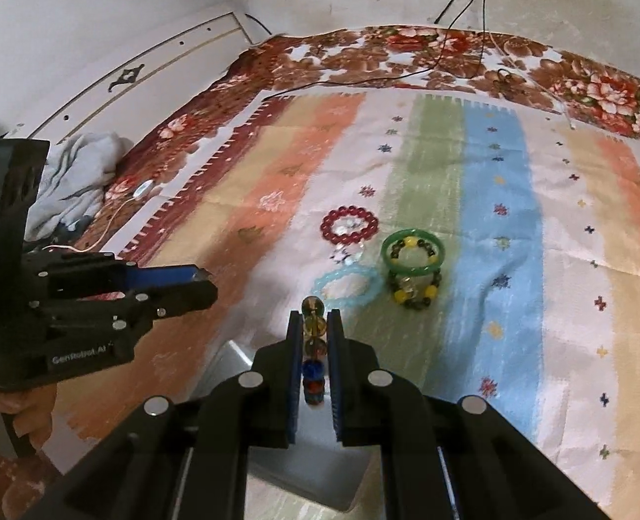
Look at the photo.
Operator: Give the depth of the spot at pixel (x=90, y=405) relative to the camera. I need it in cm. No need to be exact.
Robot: That's 27 centimeters.
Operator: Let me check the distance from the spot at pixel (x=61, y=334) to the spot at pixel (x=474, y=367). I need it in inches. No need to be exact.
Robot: approx 12 inches
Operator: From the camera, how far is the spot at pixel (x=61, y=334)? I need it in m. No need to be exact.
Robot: Roughly 0.08 meters.
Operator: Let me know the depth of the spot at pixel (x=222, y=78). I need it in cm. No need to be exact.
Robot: Approximately 91 centimeters.
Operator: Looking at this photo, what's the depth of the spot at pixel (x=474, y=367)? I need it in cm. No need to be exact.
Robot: Its depth is about 24 centimeters.
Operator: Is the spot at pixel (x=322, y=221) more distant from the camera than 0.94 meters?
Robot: No
